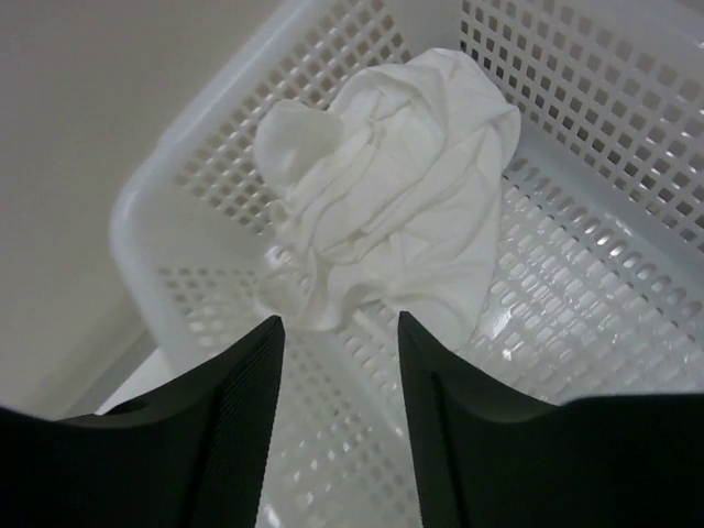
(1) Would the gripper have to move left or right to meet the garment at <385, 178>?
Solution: Right
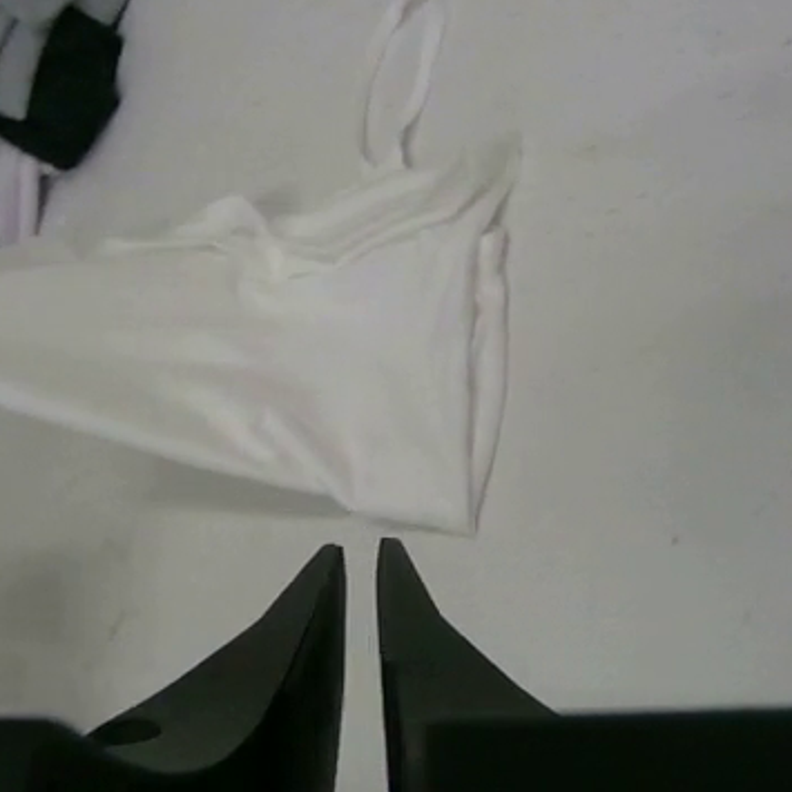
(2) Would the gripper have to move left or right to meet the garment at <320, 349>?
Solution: Left
